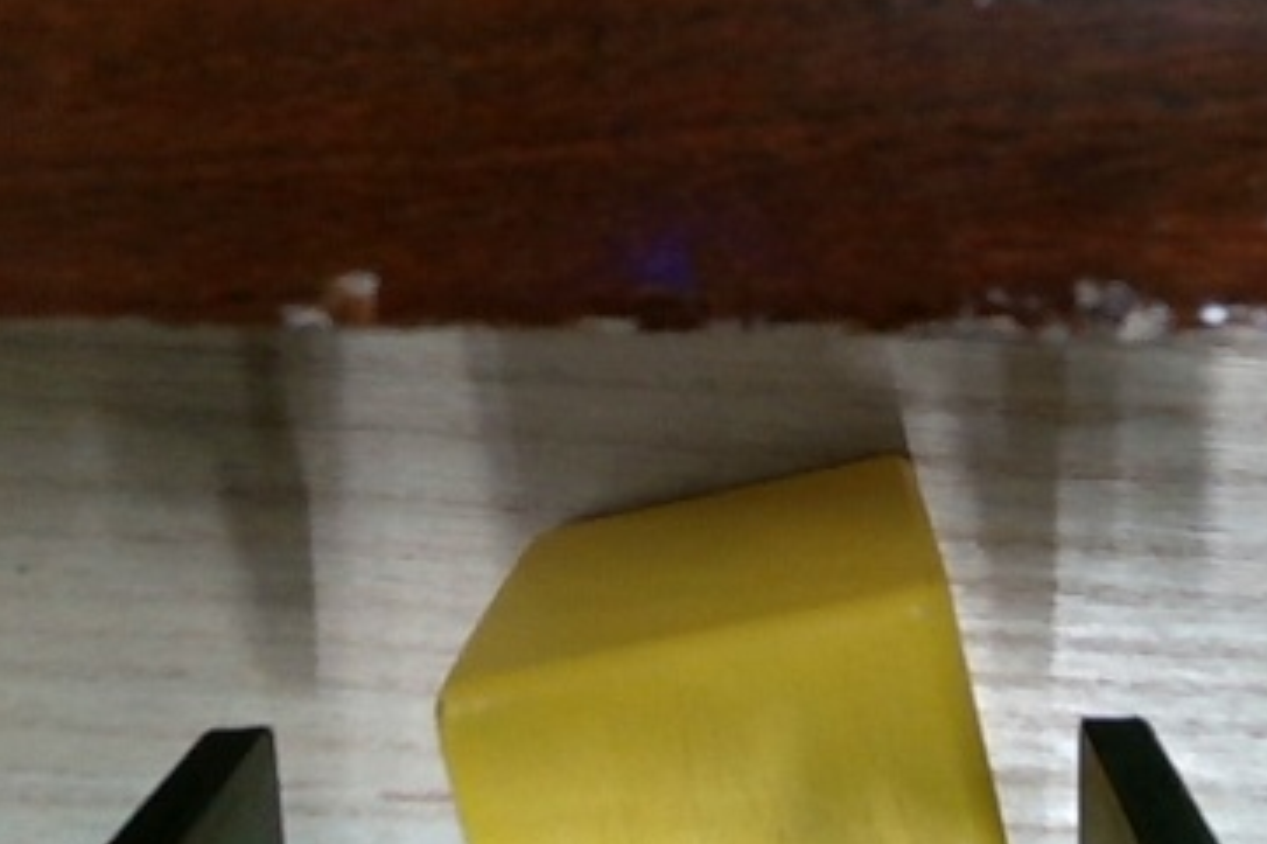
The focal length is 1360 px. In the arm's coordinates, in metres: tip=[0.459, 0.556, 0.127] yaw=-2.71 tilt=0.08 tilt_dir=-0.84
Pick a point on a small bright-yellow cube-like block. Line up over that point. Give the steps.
Small bright-yellow cube-like block: at (729, 793)
Where the gripper would land: (682, 747)
Offset right in the picture ~ 0.008 m
Offset up in the picture ~ 0.013 m, ignoring height (the point only appears below the landing spot because of the viewpoint)
Picture right, in the arm's axes = (cos(yaw), sin(yaw)) = (cos(-2.71), sin(-2.71)) = (-0.908, -0.418)
Picture up, in the arm's axes = (-sin(yaw), cos(yaw)) = (0.418, -0.908)
Move = offset right * picture right + offset up * picture up = 0.008 * (-0.908, -0.418) + 0.013 * (0.418, -0.908) = (-0.002, -0.015) m
Target = tip + move = (0.459, 0.556) + (-0.002, -0.015) = (0.457, 0.541) m
Length of the move = sqrt((-0.002)**2 + (-0.015)**2) = 0.015 m
Lined up before the move (within 0.02 m)? 0.015 < 0.02, so yes
